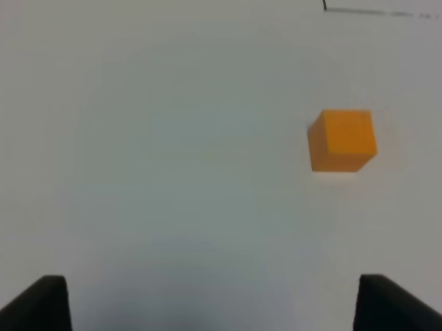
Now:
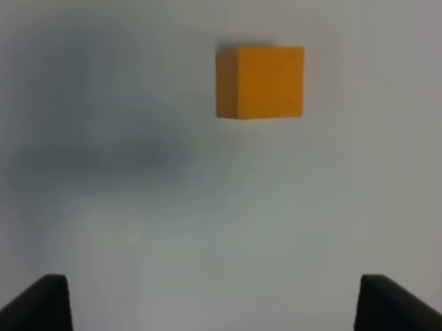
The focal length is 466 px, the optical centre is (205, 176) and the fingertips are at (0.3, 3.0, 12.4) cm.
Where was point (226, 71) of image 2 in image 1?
[316, 133]
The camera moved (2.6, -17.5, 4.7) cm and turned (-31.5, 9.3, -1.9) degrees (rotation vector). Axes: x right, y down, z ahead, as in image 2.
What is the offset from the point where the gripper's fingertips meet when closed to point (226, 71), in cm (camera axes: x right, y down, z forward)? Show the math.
In image 1: (316, 133)
Lens distortion: small
With the camera's turn undone = (316, 133) rotated by (31.5, -9.3, 1.9) degrees = (260, -163)
Shift in y = -163 - 71 = -234 px
Pixels from centre = -163 - 176 = -339 px
Depth = (focal length * move down - pixels from centre * move ahead) / shift = (466 * (-17.5) - (-339) * 4.7) / (-234) = (-8155 - (-1593.3)) / (-234) = -6561.7 / (-234) = 28.0 cm
Right of the camera = (x - centre x) * depth / focal length = (226 - 205) * 28.0 / 466 = 1.3 cm
Down from the camera = (y - centre y) * depth / focal length = (71 - 176) * 28.0 / 466 = -6.3 cm
Offset = (right, down, depth) - fingertips = (1.3, -6.3, 28.0) - (0.3, 3.0, 12.4) = (1.0, -9.3, 15.6) cm
Between the fingers? no
